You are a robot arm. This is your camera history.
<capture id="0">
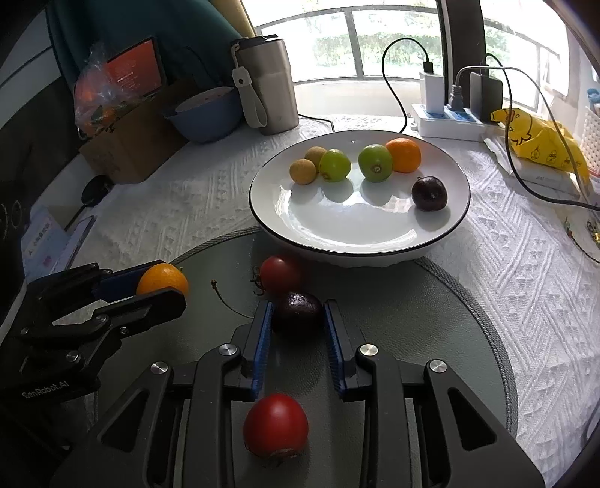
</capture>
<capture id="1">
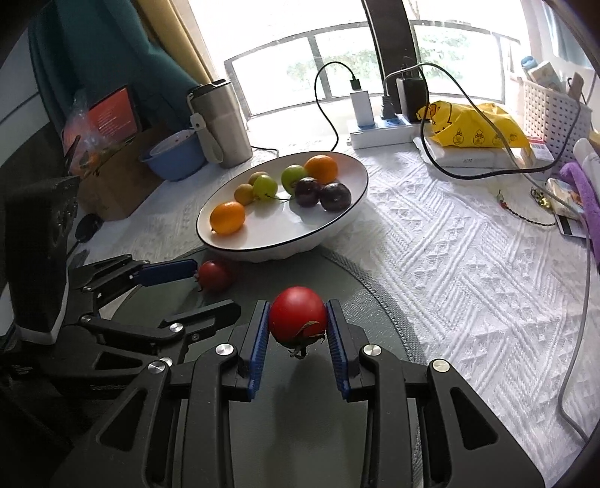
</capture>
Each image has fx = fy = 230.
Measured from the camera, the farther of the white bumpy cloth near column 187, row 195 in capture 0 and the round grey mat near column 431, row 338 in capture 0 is the white bumpy cloth.
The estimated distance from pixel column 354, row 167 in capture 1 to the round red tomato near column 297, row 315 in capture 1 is 172 mm.
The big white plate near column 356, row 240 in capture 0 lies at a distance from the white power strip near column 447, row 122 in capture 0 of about 222 mm.
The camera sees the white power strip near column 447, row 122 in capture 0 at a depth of 217 mm.
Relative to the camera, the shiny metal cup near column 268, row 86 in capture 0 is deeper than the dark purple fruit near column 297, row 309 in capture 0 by 159 mm.
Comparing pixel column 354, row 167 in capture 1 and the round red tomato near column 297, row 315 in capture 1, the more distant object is pixel column 354, row 167 in capture 1.
